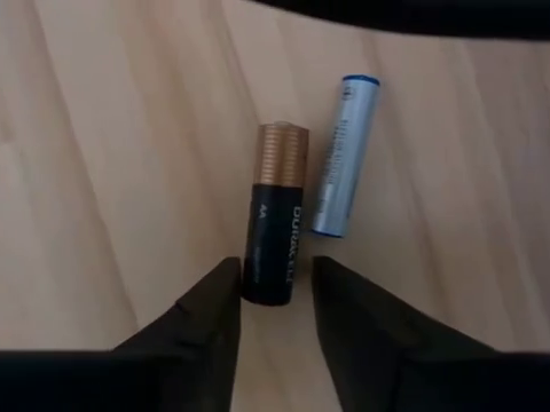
longest dimension the fat black-and-copper cylindrical battery
(Unit: millimetres) Digits only. 43
So how far away from us is the fat black-and-copper cylindrical battery in this picture, in millimetres? Digits only. 86
Measure the width of the fat black-and-copper cylindrical battery from the image. (Unit: millimetres) Digits only. 12
Depth to the blue end cap, please. (Unit: millimetres) Digits only. 85
